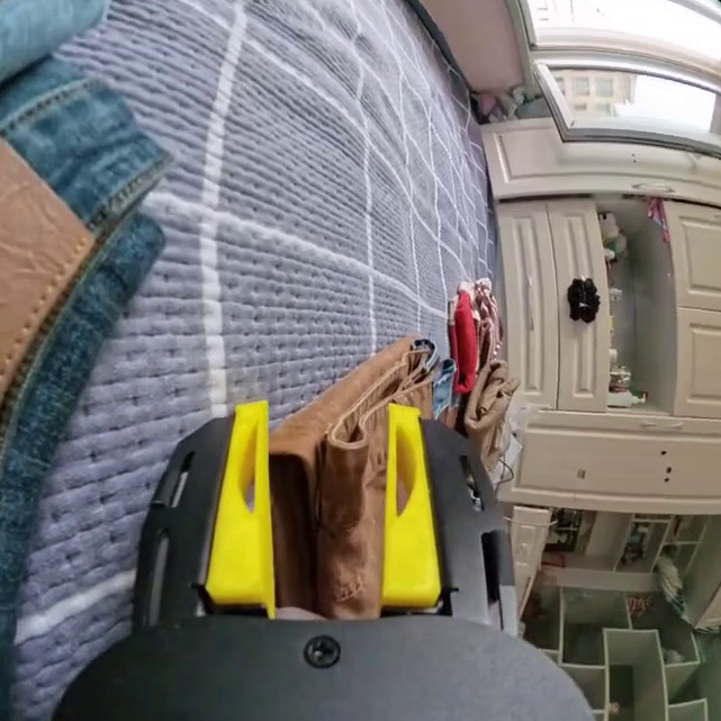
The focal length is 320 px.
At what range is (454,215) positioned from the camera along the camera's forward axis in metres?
1.332

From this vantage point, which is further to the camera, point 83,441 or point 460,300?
point 460,300

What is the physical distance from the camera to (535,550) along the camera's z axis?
2247 mm

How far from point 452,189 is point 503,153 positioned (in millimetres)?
1501

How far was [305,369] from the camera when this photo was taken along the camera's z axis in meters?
0.360

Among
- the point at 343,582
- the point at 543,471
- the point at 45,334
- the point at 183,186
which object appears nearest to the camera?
the point at 45,334

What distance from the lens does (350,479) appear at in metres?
0.275

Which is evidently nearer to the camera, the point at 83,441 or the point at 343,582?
the point at 83,441

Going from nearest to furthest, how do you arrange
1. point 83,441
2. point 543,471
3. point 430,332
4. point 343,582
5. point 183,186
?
1. point 83,441
2. point 183,186
3. point 343,582
4. point 430,332
5. point 543,471

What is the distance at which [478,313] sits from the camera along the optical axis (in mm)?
1220

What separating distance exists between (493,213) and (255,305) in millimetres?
2661

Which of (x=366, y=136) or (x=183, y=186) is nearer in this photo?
(x=183, y=186)

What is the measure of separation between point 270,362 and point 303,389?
0.059 m

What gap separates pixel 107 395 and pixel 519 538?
3.016m

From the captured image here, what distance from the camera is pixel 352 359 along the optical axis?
1.504 ft

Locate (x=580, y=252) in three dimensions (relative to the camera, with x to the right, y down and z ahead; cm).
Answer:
(170.0, -87.7, 208.9)

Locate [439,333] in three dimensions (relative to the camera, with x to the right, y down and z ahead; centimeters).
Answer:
(25.0, -8.9, 100.3)

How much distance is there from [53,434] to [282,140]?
1.253ft

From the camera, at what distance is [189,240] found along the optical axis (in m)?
0.224

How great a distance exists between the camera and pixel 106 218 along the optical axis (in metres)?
0.118

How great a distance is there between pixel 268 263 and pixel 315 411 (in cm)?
16.0

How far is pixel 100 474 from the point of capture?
5.60 inches

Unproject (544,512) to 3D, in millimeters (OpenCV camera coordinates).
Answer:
(1601, 1207, 2241)
